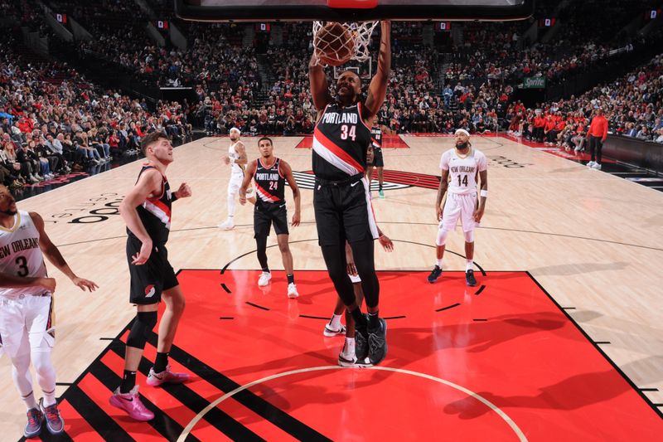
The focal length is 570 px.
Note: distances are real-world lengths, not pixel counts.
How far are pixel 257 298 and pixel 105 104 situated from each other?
19960mm

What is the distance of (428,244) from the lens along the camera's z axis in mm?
8766

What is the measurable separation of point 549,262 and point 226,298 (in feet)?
14.5

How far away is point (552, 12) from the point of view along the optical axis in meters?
35.9

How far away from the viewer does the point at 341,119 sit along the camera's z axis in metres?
3.96

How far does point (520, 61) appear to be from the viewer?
3155cm

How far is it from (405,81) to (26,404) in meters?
28.9

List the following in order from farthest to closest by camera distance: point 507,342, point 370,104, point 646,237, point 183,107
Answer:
point 183,107
point 646,237
point 507,342
point 370,104

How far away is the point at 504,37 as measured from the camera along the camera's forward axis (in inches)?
1361

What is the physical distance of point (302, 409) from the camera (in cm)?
416

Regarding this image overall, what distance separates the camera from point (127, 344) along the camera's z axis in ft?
13.5

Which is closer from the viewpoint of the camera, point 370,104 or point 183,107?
point 370,104

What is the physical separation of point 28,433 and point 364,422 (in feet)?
7.46

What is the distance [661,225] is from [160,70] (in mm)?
27280

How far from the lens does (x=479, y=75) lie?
31.0 metres

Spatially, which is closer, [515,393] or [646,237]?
[515,393]

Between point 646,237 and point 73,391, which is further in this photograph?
point 646,237

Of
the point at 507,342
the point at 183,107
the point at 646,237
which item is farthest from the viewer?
the point at 183,107

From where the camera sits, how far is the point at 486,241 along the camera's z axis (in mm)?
8859

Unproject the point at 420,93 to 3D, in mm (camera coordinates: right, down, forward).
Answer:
(4672, -6693, 29641)

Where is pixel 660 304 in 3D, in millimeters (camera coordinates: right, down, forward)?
(3647, 929, 6273)

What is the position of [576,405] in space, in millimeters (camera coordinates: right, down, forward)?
(1828, 1373, 4219)

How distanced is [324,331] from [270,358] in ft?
2.29
